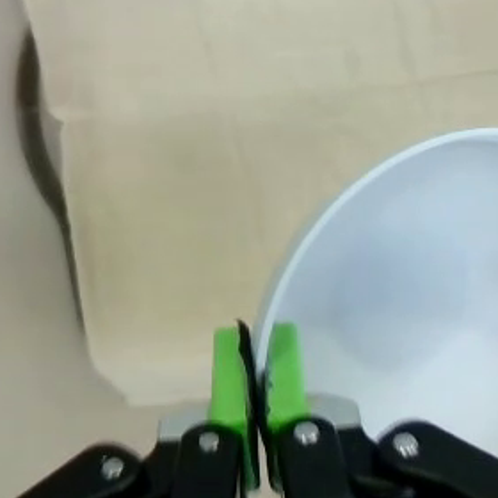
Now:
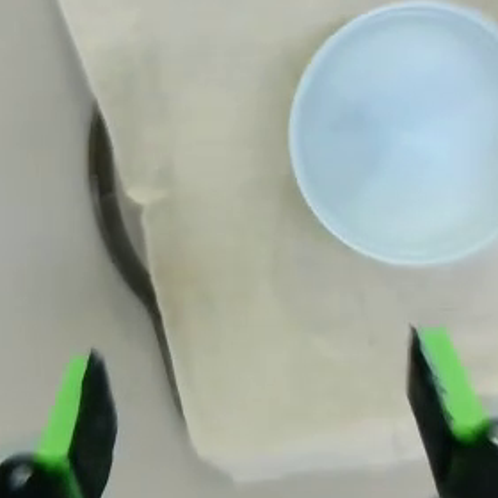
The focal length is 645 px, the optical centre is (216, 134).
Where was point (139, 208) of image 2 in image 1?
[59, 125]
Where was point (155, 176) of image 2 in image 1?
[77, 97]
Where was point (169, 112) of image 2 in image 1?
[95, 42]
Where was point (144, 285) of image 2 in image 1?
[57, 196]
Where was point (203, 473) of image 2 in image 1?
[101, 391]
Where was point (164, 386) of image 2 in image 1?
[69, 301]
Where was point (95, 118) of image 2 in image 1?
[26, 41]
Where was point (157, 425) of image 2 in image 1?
[61, 340]
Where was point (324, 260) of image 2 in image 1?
[224, 189]
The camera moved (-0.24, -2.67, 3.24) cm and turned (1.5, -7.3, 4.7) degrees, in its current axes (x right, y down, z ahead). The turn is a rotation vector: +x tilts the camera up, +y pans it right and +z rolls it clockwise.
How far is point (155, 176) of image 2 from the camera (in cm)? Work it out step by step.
In image 1: (77, 97)
Lens distortion: small
Corrected for the turn = (77, 97) rotated by (-1.5, 7.3, -4.7) degrees = (159, 122)
Parallax in y = 122 - 176 = -54 px
Pixels from centre = 122 - 134 = -12 px
Depth = (focal length * move down - pixels from centre * move ahead) / parallax = (645 * (-2.67) - (-12) * 3.24) / (-54) = (-1722.15 - (-38.88)) / (-54) = -1683.27 / (-54) = 31.2 cm
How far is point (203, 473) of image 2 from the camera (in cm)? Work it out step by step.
In image 1: (101, 391)
Lens distortion: too large to triangulate
Estimated depth ~ 34.3 cm
